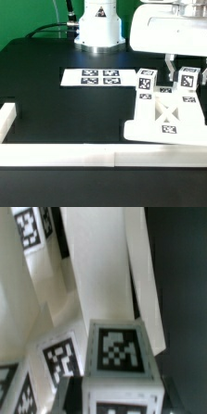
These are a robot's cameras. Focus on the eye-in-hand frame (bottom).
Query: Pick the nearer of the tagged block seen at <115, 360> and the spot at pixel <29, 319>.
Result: the tagged block seen at <115, 360>
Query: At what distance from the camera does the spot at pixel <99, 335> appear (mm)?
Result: 76 mm
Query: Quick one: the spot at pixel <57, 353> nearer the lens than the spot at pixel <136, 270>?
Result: yes
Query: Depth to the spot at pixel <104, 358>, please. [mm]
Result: 67 mm
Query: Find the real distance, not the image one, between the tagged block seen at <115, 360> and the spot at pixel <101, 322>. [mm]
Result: 25 mm
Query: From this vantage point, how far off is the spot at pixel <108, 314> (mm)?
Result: 90 mm
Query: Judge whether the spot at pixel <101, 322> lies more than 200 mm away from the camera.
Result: no
